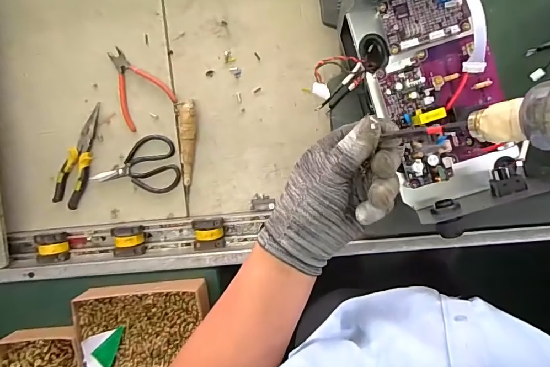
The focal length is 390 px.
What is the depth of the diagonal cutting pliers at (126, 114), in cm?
72.0
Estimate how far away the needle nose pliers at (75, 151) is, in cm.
72.4
